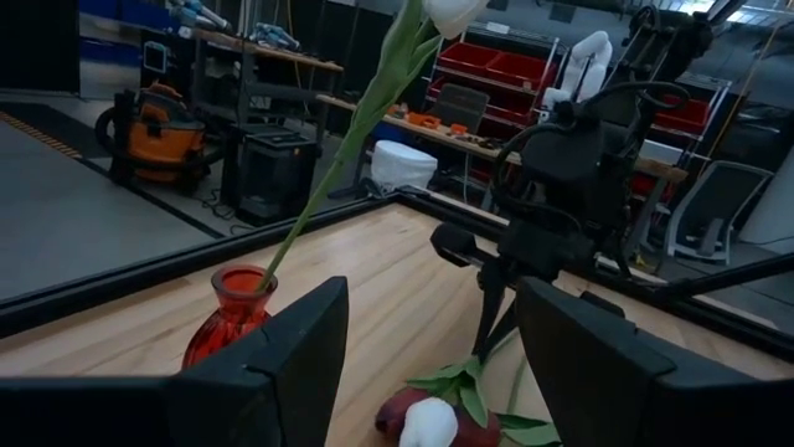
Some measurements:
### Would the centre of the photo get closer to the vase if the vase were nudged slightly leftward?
No.

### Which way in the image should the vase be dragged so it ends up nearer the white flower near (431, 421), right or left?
Right.

